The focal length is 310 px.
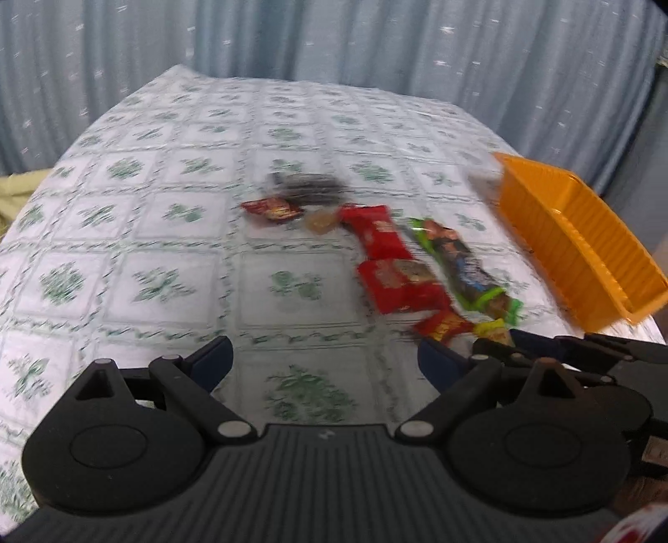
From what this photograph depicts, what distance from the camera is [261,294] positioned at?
0.722ft

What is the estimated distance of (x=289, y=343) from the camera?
0.646 feet

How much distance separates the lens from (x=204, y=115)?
42.6cm

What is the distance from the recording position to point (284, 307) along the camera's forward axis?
0.216m

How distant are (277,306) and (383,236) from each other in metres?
0.102

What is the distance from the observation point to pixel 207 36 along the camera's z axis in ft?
1.874

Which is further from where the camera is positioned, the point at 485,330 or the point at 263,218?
the point at 263,218

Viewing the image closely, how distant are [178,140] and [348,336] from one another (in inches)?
13.13

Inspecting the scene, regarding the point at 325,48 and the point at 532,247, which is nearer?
the point at 532,247

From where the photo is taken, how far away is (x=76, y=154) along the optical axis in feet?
1.043

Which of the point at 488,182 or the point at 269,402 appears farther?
the point at 488,182

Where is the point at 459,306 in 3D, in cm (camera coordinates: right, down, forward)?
(11.0, 3.5, 24.0)

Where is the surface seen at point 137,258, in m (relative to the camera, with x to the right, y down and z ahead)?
(-0.154, -0.005, 0.223)

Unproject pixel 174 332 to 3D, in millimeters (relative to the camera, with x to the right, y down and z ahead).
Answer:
(-100, 45, 186)

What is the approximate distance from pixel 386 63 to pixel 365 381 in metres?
0.820

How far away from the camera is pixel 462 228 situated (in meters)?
0.316

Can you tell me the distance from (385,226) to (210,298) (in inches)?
5.88

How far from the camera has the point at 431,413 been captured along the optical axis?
2.56 inches

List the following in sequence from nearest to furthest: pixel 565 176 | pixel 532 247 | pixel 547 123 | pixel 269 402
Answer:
pixel 269 402, pixel 532 247, pixel 565 176, pixel 547 123

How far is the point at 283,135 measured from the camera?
0.402 metres

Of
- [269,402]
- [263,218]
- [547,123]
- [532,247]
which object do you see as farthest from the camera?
[547,123]

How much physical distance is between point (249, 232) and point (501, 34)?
3.188 ft

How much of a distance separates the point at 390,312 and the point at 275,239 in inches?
4.43
